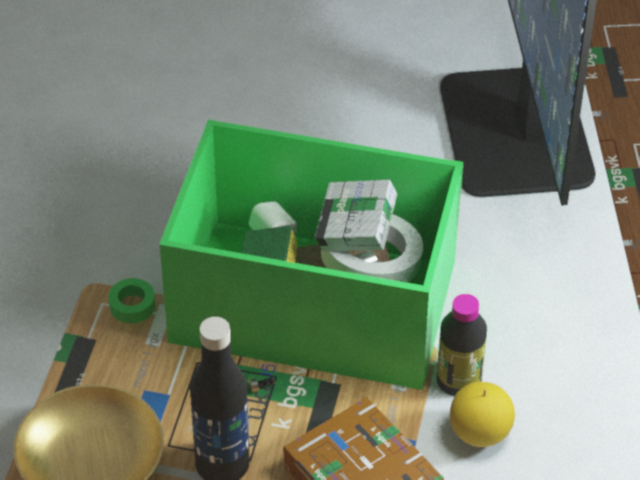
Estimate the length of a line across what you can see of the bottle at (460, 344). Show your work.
True span ≈ 5.1 cm
Edges: (439, 343), (485, 347)
Apparent span = sqrt((485 - 439)^2 + (347 - 343)^2) = 46 px
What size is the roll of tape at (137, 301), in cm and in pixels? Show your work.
True span ≈ 5.2 cm
Edges: (109, 301), (154, 301)
Apparent span = 154 - 109 = 45 px
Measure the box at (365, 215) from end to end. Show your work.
True span ≈ 7.9 cm
Edges: (321, 215), (391, 215)
Apparent span = 391 - 321 = 70 px
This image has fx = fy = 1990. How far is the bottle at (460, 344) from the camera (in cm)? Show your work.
Depth = focal length * true span / apparent span = 1990 * 5.1 / 46 = 220.6 cm
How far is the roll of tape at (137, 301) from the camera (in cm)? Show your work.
Depth = focal length * true span / apparent span = 1990 * 5.2 / 45 = 230.0 cm
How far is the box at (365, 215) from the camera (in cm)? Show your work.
Depth = focal length * true span / apparent span = 1990 * 7.9 / 70 = 224.6 cm
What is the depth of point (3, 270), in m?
2.37
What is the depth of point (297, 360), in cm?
226.7
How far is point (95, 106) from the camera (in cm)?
256.1
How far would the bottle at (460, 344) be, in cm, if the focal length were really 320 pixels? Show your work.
Depth = focal length * true span / apparent span = 320 * 5.1 / 46 = 35.5 cm
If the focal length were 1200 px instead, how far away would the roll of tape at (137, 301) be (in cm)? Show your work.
Depth = focal length * true span / apparent span = 1200 * 5.2 / 45 = 138.7 cm
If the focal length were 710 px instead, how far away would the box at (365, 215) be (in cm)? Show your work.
Depth = focal length * true span / apparent span = 710 * 7.9 / 70 = 80.1 cm
